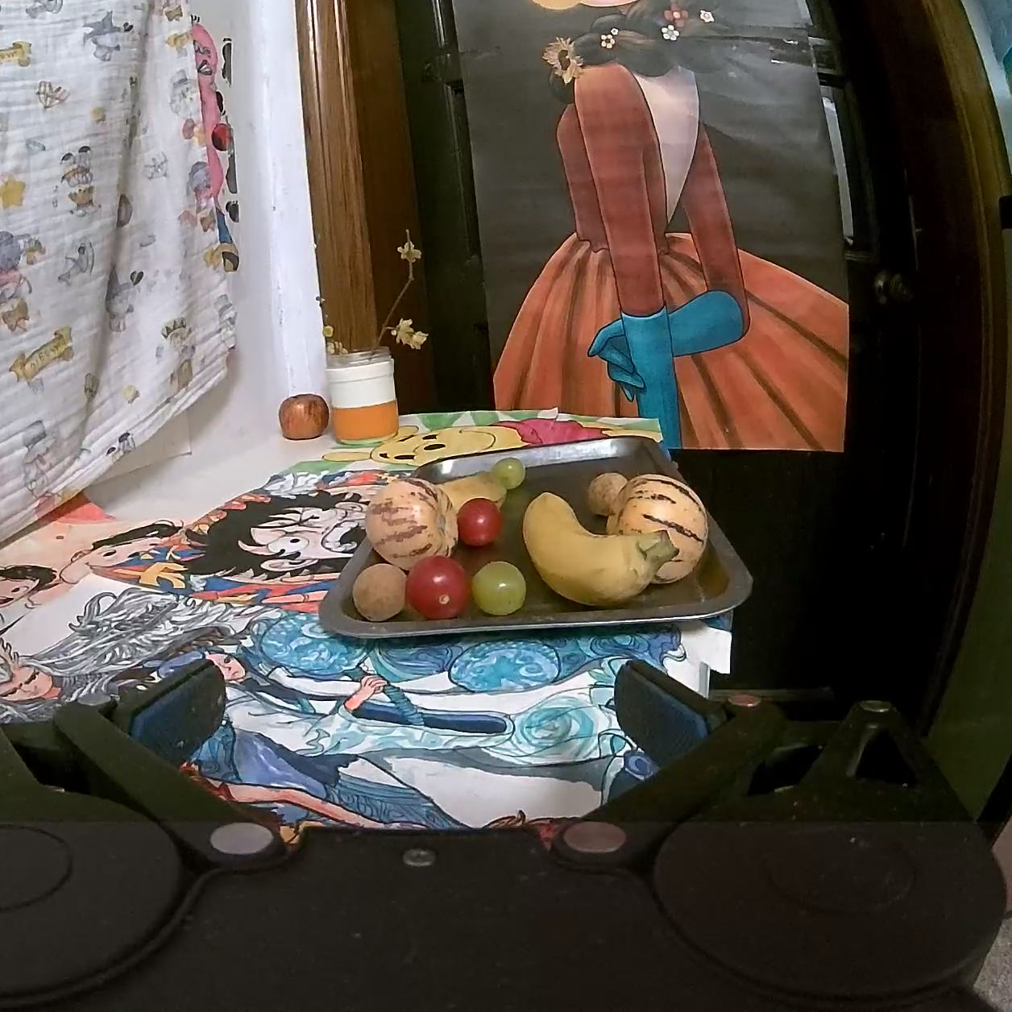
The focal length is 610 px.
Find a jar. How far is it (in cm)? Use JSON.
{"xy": [363, 399], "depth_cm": 69.5}
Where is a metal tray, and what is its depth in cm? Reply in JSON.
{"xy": [727, 586], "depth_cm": 24.4}
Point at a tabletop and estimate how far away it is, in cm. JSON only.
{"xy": [172, 479], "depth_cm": 62.4}
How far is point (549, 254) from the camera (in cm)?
86.6
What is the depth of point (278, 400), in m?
0.815
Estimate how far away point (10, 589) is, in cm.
36.6
